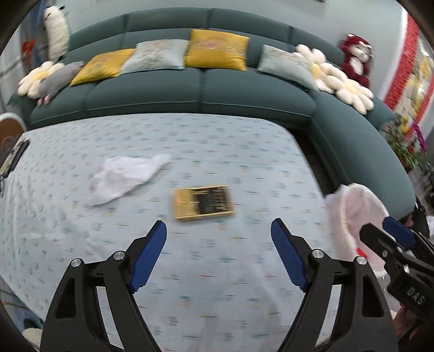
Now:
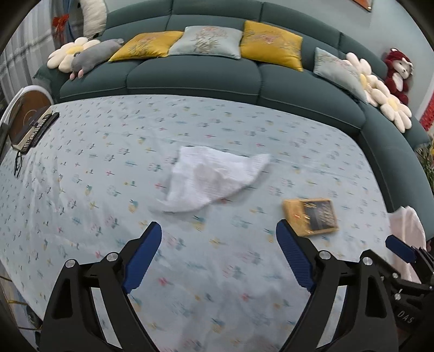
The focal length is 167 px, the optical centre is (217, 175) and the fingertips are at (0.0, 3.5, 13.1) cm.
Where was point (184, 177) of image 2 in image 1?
[101, 180]
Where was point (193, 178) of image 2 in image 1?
[106, 180]
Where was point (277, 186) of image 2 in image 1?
[173, 179]
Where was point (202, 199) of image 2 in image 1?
[112, 195]
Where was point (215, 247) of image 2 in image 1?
[120, 227]
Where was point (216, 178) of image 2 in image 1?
[119, 178]
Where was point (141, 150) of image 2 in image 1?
[82, 165]
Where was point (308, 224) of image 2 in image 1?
[195, 208]
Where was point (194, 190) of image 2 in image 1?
[107, 188]
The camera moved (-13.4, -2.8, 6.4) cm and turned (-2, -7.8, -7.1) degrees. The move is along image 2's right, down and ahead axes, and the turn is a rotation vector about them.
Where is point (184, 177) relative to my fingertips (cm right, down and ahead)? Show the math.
Same point in image 1: (101, 180)
Lens distortion: too large to triangulate
Depth ≈ 21.5 cm
Right of the camera = (x − centre x) × depth ÷ focal length = (184 − 217) × 21.5 ÷ 167 = -4.2 cm
Down from the camera = (y − centre y) × depth ÷ focal length = (177 − 175) × 21.5 ÷ 167 = 0.3 cm
From the fingertips = (right, down, depth) − fingertips = (-4.2, 0.3, 21.5) − (0.0, 3.5, 13.1) = (-4.2, -3.2, 8.4) cm
Between the fingers? no
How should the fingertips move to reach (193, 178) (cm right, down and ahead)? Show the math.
Same point in image 1: (106, 180)
Lens distortion: too large to triangulate
Depth ≈ 21.1 cm
Right of the camera = (x − centre x) × depth ÷ focal length = (193 − 217) × 21.1 ÷ 167 = -3.0 cm
Down from the camera = (y − centre y) × depth ÷ focal length = (178 − 175) × 21.1 ÷ 167 = 0.4 cm
From the fingertips = (right, down, depth) − fingertips = (-3.0, 0.4, 21.1) − (0.0, 3.5, 13.1) = (-3.0, -3.1, 8.0) cm
Between the fingers? no
